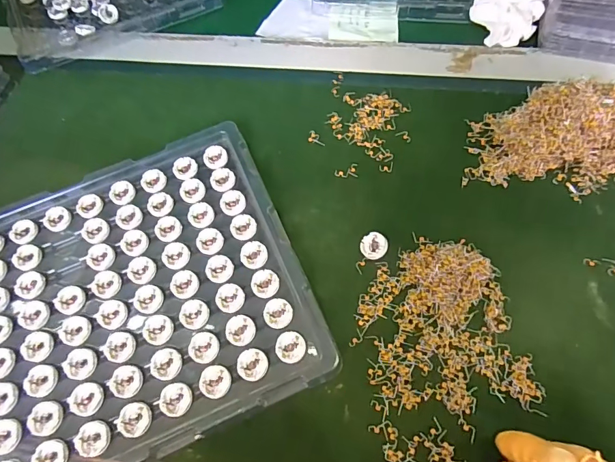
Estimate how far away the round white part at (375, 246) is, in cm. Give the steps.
Edge pixels: (374, 231), (374, 261)
Real size: about 2.6 cm
Apparent size = 261 - 231 = 30 px
Focal length: about 410 px
Distance from the camera = focal length * real size / apparent size = 410 * 2.6 / 30 = 35.5 cm
